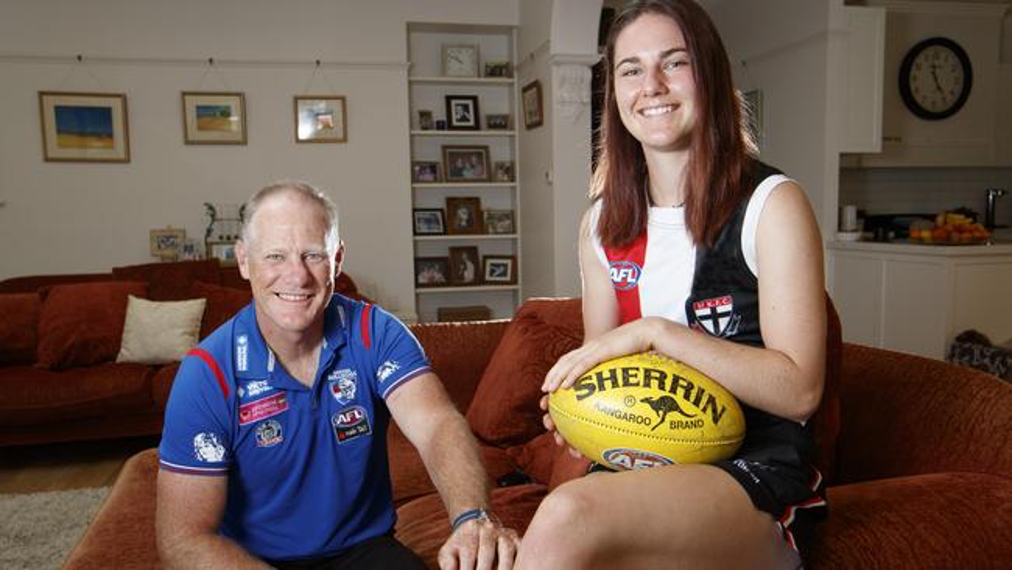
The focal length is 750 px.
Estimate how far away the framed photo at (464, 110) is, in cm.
594.1
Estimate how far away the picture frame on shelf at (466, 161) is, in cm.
599.6
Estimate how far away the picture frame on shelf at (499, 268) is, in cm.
610.5
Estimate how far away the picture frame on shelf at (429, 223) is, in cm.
598.8
